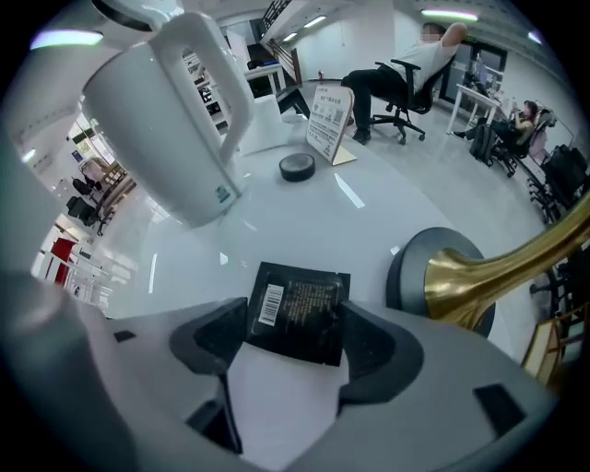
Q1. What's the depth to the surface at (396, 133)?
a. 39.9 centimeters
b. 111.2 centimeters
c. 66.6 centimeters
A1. b.

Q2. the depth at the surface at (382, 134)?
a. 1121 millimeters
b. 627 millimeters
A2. a.

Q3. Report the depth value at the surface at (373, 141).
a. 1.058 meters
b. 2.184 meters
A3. a.

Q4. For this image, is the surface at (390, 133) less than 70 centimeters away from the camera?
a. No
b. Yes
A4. a.

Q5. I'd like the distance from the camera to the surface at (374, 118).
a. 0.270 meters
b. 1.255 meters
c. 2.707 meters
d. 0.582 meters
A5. b.

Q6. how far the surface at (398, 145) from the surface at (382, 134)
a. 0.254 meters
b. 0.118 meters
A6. a.

